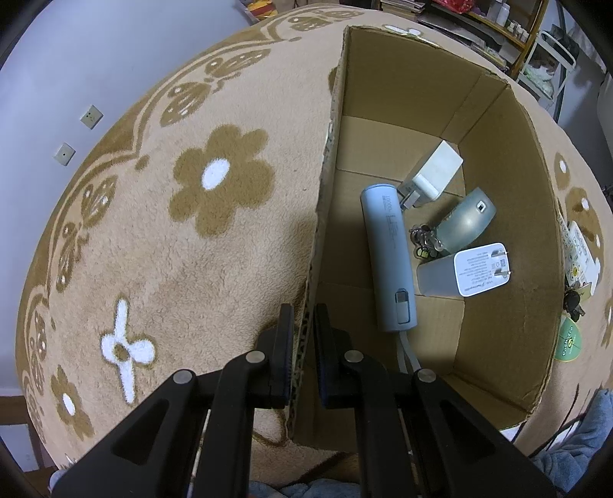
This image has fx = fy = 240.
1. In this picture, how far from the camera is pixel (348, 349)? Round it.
8 centimeters
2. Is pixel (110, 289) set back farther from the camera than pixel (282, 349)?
yes
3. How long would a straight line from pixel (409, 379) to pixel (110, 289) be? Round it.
28 centimeters
